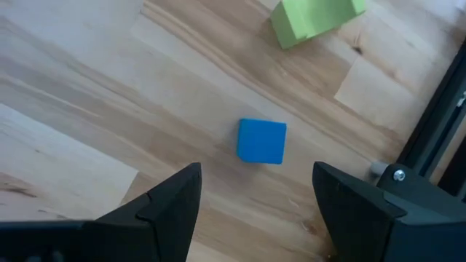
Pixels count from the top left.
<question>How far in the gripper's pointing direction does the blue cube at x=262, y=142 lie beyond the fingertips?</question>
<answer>about 0.061 m</answer>
